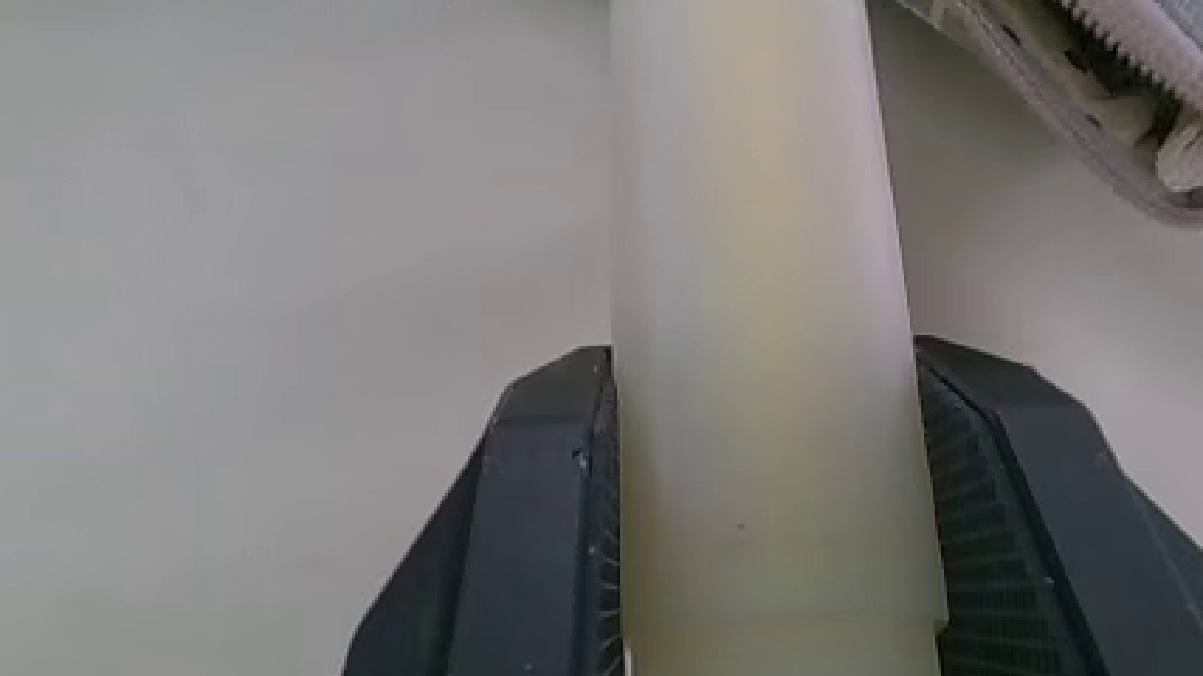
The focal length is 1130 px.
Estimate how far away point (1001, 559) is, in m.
0.069
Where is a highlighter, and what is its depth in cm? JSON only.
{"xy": [745, 350], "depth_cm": 8.8}
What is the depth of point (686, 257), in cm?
9.1
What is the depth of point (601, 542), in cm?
6.8
